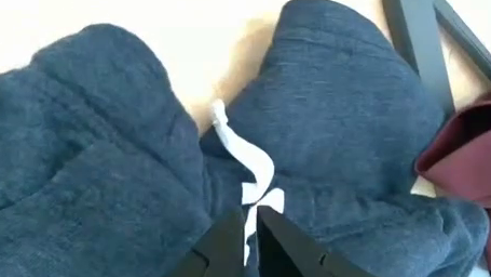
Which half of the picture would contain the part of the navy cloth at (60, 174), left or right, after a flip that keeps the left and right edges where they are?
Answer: left
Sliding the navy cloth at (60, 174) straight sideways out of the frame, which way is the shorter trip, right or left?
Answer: left
